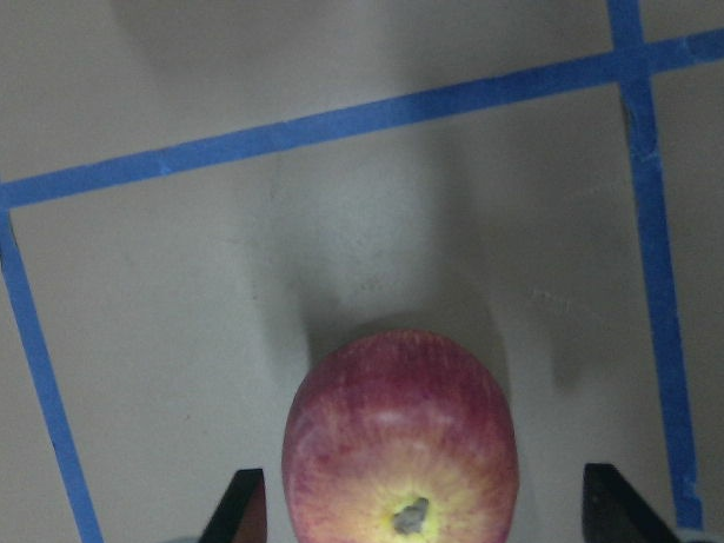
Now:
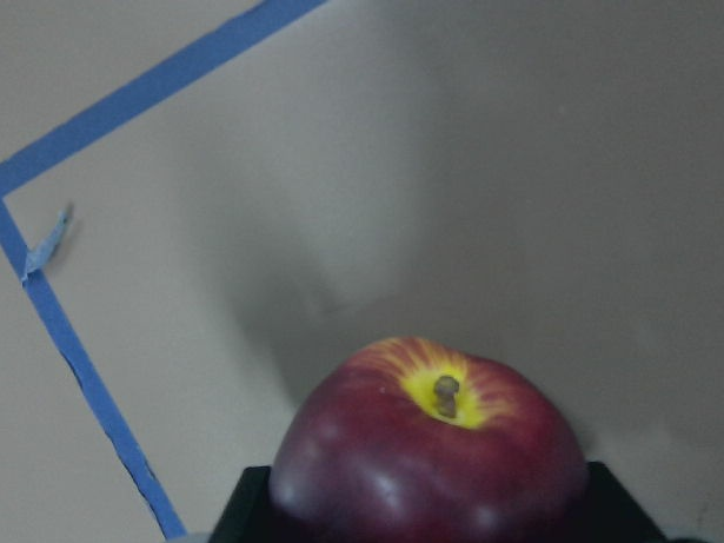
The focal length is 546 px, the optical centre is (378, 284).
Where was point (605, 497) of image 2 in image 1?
on the gripper
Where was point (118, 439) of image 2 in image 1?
out of view
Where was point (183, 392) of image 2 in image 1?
out of view
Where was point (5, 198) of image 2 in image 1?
out of view
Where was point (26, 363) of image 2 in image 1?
out of view
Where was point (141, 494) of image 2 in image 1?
out of view
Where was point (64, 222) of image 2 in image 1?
out of view
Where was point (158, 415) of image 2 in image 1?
out of view
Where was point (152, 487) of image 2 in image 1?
out of view
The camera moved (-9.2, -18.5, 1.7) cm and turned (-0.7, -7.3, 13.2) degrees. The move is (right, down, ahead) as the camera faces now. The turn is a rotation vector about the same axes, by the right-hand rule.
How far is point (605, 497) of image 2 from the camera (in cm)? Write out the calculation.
Match in image 1: it moves with the camera, so can't triangulate
Depth ≈ 13.1 cm
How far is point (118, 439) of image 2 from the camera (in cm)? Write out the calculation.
Match in image 1: out of view, so can't triangulate
Depth ≈ 19.2 cm
